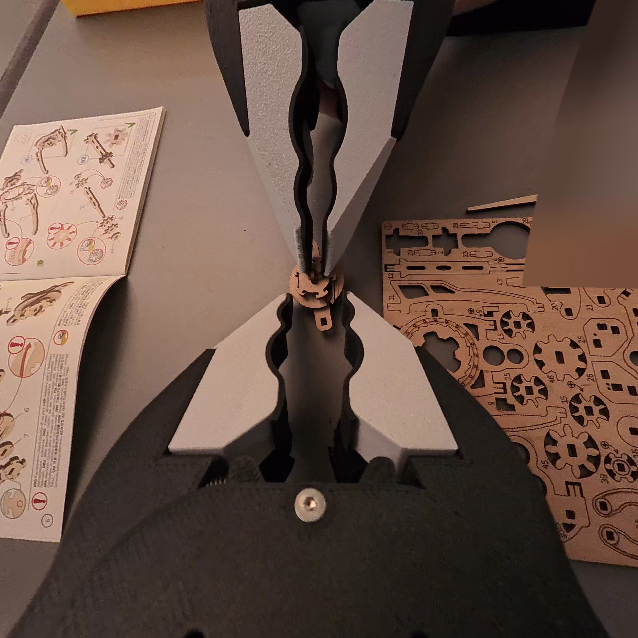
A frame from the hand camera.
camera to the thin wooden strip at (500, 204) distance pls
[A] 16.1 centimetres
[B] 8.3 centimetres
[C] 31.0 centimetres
[A]
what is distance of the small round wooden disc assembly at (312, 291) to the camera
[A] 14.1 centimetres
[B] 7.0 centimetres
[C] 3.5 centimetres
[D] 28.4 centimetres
[A]
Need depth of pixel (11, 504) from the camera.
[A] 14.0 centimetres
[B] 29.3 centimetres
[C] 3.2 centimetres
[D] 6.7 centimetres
[A]
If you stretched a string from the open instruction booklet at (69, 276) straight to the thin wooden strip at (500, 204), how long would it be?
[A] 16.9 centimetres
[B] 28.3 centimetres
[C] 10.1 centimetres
[B]
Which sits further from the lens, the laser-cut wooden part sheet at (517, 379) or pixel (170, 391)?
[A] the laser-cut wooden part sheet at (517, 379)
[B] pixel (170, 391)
[A]
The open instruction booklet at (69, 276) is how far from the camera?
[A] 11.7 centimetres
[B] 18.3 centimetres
[B]
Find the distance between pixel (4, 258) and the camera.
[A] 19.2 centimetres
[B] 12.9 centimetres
[A]
